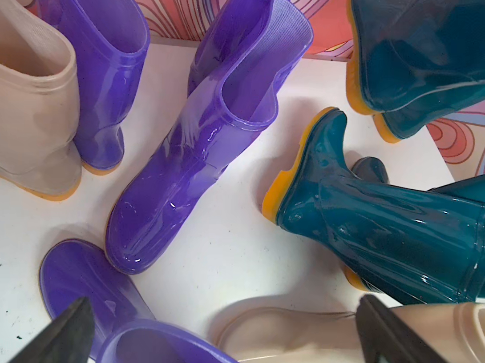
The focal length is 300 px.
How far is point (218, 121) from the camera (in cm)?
24.9
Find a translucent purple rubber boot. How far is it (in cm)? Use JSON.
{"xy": [221, 111], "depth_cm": 23.4}
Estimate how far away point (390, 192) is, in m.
0.419
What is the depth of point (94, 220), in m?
0.405
